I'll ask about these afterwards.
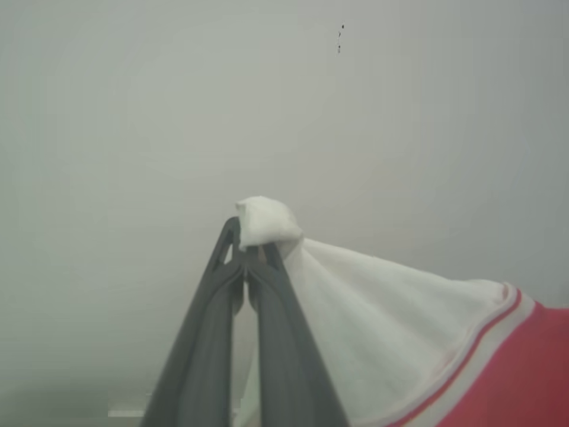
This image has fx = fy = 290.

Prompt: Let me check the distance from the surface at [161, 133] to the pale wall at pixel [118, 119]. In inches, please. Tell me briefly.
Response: Estimated: 2.5 in.

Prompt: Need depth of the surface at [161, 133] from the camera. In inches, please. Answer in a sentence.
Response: It's about 16.4 in away.

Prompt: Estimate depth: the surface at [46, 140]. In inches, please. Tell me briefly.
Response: About 15.1 in.

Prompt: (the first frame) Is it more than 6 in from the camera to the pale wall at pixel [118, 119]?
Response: yep

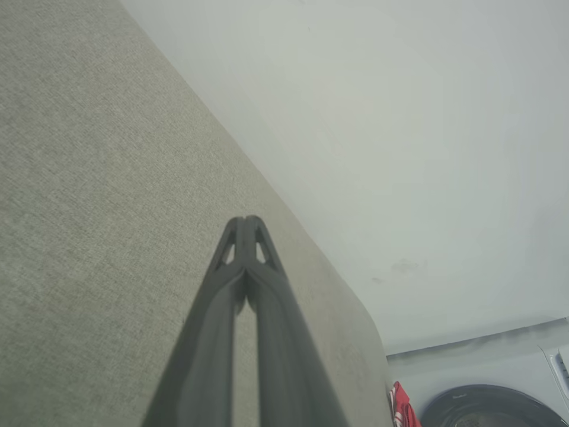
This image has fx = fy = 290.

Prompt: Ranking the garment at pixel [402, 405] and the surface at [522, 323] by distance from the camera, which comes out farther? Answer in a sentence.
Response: That would be the surface at [522, 323].

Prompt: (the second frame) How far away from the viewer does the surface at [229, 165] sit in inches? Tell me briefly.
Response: About 14.7 in from the camera.

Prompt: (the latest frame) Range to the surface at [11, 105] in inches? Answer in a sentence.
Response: I'd say 6.1 in.

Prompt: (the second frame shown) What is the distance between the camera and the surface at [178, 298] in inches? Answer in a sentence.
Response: I'd estimate 8.4 in.

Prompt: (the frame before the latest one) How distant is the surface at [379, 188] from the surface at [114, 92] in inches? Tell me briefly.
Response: Estimated: 17.6 in.

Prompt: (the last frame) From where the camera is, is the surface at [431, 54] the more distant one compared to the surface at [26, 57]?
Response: yep

